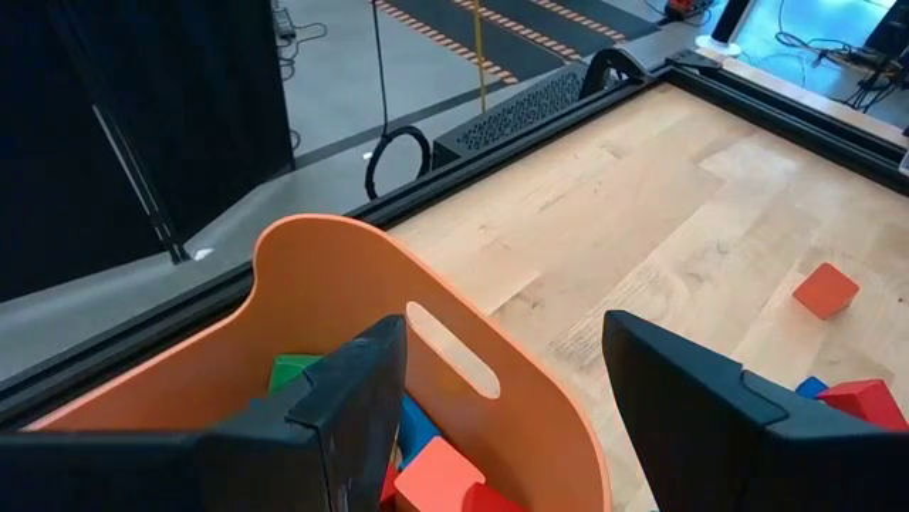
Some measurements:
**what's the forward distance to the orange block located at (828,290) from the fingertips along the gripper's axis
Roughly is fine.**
About 237 mm, forward only.

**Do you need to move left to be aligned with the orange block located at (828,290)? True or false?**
False.

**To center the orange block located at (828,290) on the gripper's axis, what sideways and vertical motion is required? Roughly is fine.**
The in-plane displacement from the gripper axis to the orange block located at (828,290) amounts to 284 mm right and 91 mm down.

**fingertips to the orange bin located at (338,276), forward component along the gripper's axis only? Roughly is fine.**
The orange bin located at (338,276) is 118 mm ahead.

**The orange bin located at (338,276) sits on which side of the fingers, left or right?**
Pretty sure it's left.

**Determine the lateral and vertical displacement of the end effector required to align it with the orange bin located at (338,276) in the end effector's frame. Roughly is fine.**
The alignment correction needed for the orange bin located at (338,276) in the tool frame is 71 mm left and 31 mm down.

